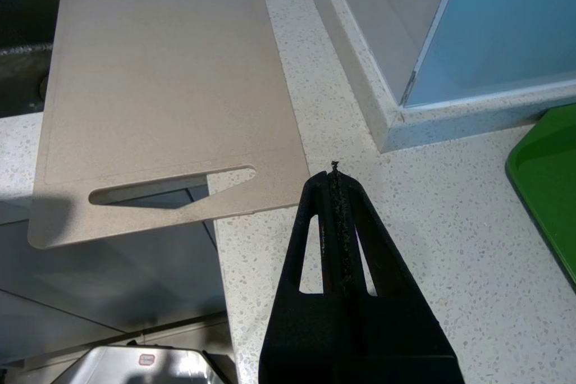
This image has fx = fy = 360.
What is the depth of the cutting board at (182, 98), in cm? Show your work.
Actual span ≈ 25.9 cm
Edge pixels: (43, 122), (286, 81)
Apparent span = √((286 - 43)² + (122 - 81)²) = 246 px
Depth = focal length × actual span / apparent span = 360 × 25.9 / 246 = 37.9 cm
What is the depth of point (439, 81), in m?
0.32
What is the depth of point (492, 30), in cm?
28.0
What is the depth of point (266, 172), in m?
0.35
